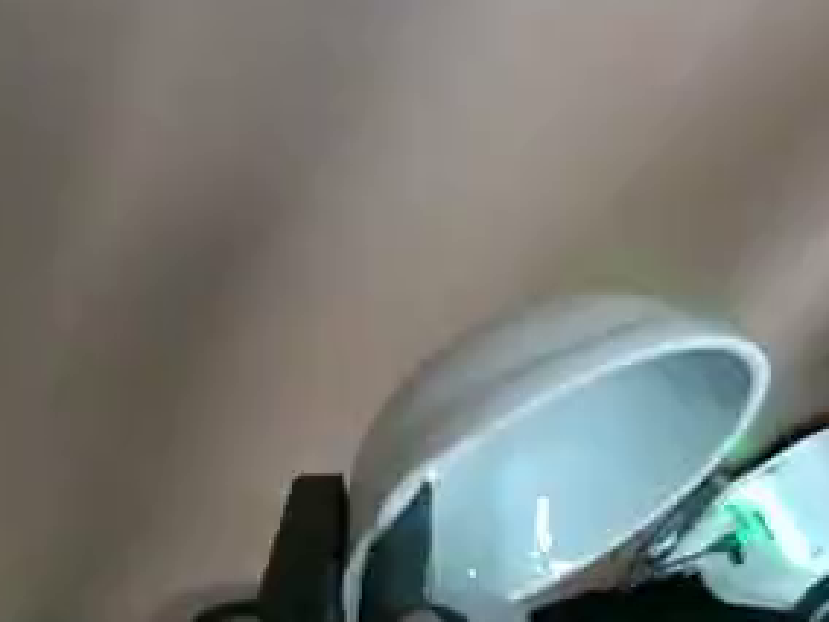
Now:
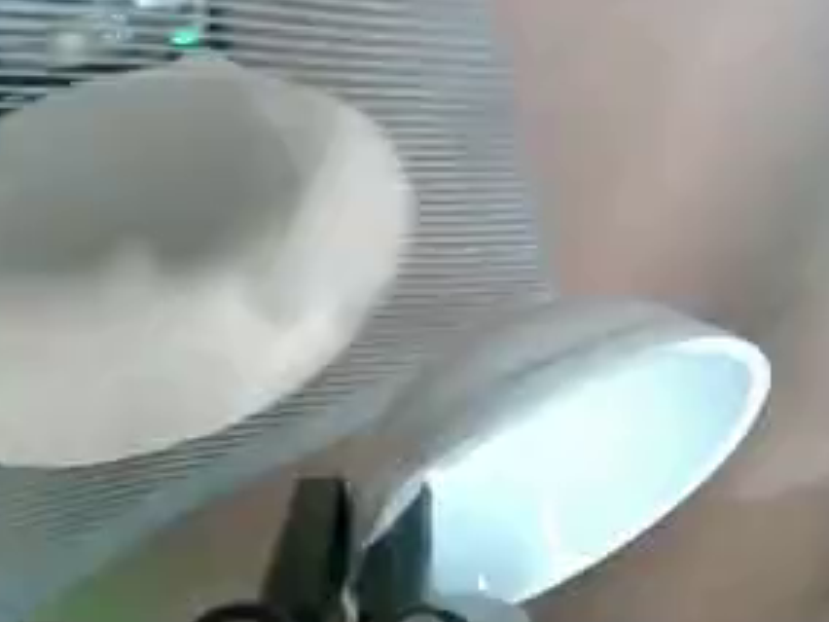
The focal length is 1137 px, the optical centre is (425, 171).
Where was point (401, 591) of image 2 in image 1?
on the gripper
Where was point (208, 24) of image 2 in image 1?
out of view
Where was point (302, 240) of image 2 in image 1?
out of view
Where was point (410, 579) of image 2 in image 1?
on the gripper
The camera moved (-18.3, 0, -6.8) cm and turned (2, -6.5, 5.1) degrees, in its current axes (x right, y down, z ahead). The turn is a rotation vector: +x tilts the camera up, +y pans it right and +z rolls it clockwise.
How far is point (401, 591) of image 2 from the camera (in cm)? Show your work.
Same point in image 1: it moves with the camera, so can't triangulate
Depth by eye ≈ 12.0 cm
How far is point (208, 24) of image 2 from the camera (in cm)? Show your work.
Same point in image 1: out of view, so can't triangulate
Depth by eye ≈ 14.8 cm
